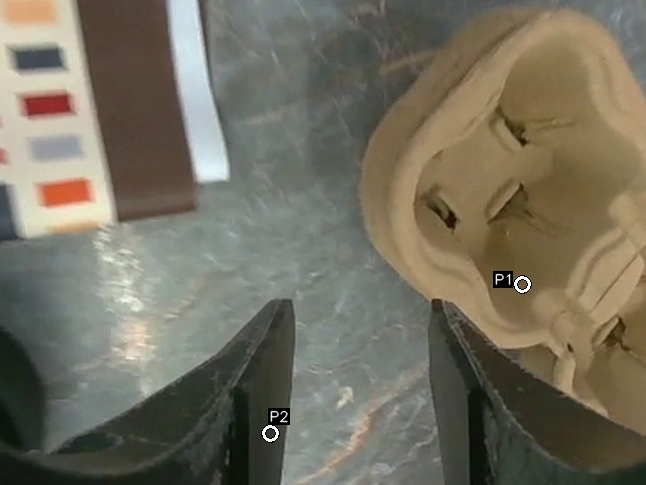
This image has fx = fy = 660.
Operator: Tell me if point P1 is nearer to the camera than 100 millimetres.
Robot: No
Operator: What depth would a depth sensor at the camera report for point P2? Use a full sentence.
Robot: In camera coordinates, point P2 has a depth of 118 millimetres.
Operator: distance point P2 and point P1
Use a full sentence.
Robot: The distance separating point P2 and point P1 is roughly 159 millimetres.
